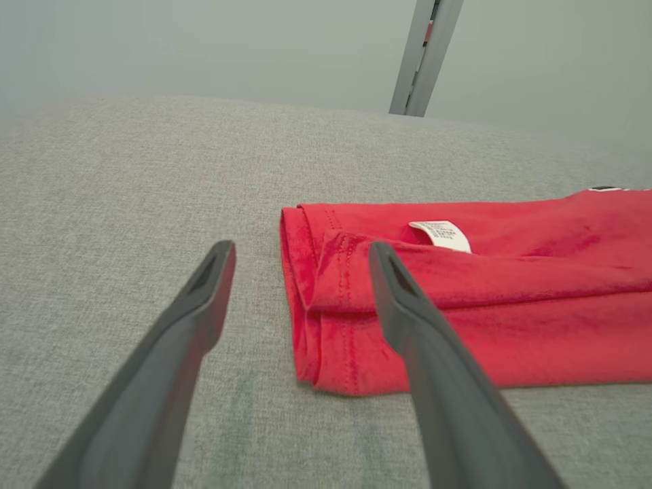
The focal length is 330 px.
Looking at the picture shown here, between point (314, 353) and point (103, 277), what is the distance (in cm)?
12.0

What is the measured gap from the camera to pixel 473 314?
167 mm

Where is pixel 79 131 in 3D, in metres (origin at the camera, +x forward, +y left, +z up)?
(0.275, 0.224, 0.104)

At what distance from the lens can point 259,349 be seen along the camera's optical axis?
154mm

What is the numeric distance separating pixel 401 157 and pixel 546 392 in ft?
0.66

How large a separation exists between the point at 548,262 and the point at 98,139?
34.0 centimetres

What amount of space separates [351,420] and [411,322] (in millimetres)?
83

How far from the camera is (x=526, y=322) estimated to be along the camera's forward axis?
170 mm

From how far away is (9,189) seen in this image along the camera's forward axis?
0.21m

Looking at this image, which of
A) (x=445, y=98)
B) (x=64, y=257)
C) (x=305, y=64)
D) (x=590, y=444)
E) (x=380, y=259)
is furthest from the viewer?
(x=445, y=98)

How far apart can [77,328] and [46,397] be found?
0.03 meters

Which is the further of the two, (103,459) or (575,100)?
(575,100)

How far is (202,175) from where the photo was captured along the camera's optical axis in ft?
0.79

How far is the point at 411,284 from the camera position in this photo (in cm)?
8.9

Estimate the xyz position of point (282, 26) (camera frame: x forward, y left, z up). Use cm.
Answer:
(55.9, 7.4, 38.6)

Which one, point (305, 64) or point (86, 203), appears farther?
point (305, 64)

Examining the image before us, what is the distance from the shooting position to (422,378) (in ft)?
0.24

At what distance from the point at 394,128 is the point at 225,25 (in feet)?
1.37

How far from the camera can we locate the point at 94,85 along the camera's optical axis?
59.7 centimetres

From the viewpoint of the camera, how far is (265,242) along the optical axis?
0.20 meters

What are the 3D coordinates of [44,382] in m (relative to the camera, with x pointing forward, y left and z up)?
(0.129, 0.120, -0.060)

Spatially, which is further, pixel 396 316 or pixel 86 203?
pixel 86 203

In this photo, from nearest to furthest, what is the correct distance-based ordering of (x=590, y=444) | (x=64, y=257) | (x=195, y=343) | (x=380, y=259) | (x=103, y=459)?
(x=103, y=459) < (x=195, y=343) < (x=380, y=259) < (x=590, y=444) < (x=64, y=257)
